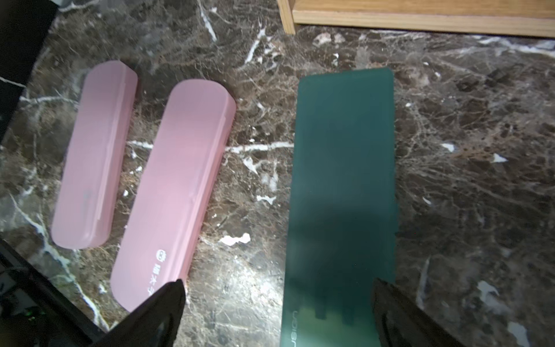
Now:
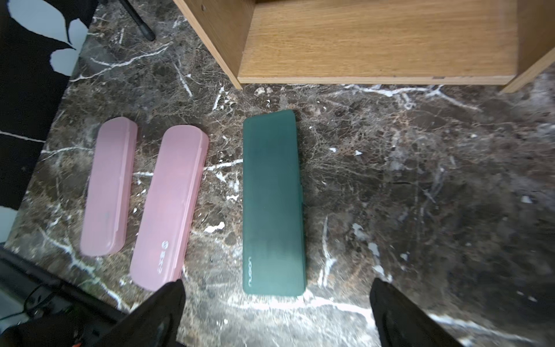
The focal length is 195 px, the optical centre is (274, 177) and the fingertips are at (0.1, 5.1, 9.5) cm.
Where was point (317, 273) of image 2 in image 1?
out of view
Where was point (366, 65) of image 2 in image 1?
out of view
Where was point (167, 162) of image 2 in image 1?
[173, 131]
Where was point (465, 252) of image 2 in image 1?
out of view
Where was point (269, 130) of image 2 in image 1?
[347, 98]
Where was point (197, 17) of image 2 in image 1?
out of view
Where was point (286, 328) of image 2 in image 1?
out of view
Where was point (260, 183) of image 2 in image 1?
[322, 184]
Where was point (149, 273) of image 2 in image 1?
[136, 286]
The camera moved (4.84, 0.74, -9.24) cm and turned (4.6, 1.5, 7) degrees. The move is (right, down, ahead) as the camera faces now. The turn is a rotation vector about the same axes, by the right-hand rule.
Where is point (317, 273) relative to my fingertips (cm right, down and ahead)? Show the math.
Same point in image 1: out of view, so can't triangulate
Depth: about 21.7 cm
Right of the camera: about 4.7 cm
Down from the camera: about 10.0 cm
Offset = (right, down, depth) - fingertips = (4.7, 10.0, 21.7) - (0.1, 5.1, 9.5) = (4.6, 4.9, 12.2) cm
Between the fingers? no
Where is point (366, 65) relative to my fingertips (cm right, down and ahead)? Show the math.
Same point in image 1: out of view, so can't triangulate
Depth: about 22.4 cm
Right of the camera: about 10.6 cm
Down from the camera: about -12.0 cm
Offset = (right, down, depth) - fingertips = (10.6, -12.0, 22.4) - (0.1, 5.1, 9.5) = (10.5, -17.1, 12.9) cm
Between the fingers? no
